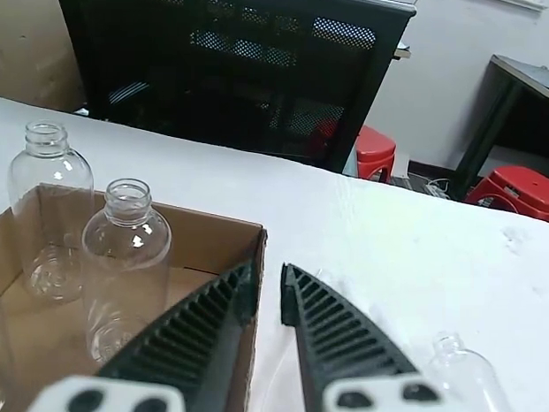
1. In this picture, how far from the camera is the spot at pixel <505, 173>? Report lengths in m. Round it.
1.7 m
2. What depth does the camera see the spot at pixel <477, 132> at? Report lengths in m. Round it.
2.0 m
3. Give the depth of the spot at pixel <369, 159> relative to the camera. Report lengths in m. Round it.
1.6 m
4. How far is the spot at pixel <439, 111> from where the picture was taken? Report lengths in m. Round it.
2.1 m
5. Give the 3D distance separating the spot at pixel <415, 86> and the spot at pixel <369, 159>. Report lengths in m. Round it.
0.7 m
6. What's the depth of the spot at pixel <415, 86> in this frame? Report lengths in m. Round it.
2.0 m
